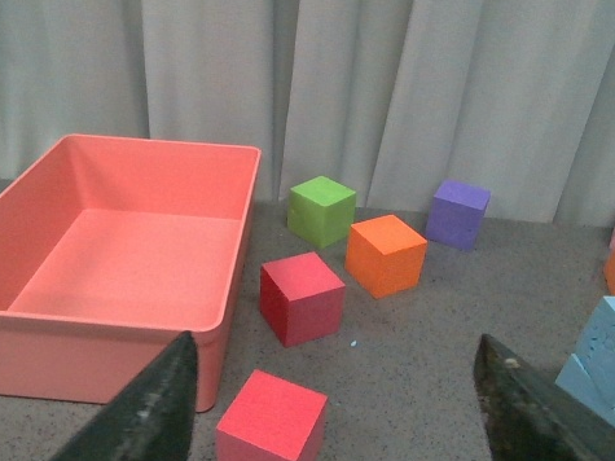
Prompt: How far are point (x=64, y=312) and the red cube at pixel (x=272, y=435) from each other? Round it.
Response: ~28 cm

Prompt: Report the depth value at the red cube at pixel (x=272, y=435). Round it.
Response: ~33 cm

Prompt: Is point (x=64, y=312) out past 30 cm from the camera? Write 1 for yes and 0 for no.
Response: 1

